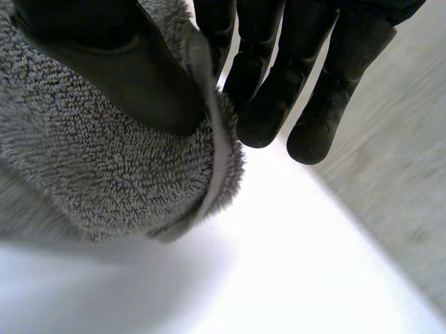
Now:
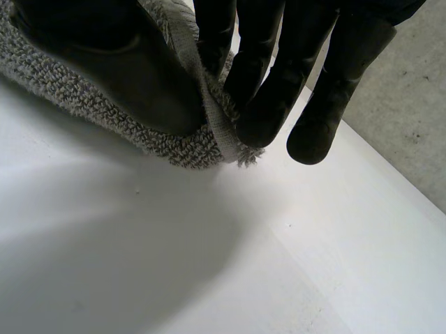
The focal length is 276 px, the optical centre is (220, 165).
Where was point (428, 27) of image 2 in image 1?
[432, 123]
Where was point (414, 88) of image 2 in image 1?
[418, 183]
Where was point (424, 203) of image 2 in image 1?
[430, 318]
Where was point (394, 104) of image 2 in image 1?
[395, 197]
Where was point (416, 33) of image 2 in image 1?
[420, 127]
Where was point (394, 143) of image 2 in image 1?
[395, 238]
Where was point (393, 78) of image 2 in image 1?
[395, 168]
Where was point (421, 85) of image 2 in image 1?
[425, 181]
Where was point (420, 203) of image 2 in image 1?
[425, 319]
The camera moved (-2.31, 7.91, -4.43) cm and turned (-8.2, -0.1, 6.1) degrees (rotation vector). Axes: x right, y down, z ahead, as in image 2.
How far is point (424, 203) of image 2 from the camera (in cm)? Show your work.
Match in image 1: (430, 318)
Lens distortion: small
Corrected for the turn = (430, 318) rotated by (8.2, 0.1, -6.1) degrees = (430, 249)
Parallax in y = 249 - 203 = 46 px
Pixels from centre = 249 - 165 = 84 px
Depth = (focal length * move down - pixels from centre * move ahead) / parallax = (276 * 7.91 - 84 * (-4.43)) / 46 = (2183.16 - (-372.12)) / 46 = 2555.28 / 46 = 55.5 cm
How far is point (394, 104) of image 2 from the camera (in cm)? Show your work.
Match in image 1: (395, 197)
Lens distortion: small
Corrected for the turn = (395, 197) rotated by (8.2, 0.1, -6.1) degrees = (396, 139)
Parallax in y = 139 - 104 = 35 px
Pixels from centre = 139 - 165 = -26 px
Depth = (focal length * move down - pixels from centre * move ahead) / parallax = (276 * 7.91 - (-26) * (-4.43)) / 35 = (2183.16 - 115.18) / 35 = 2067.98 / 35 = 59.1 cm
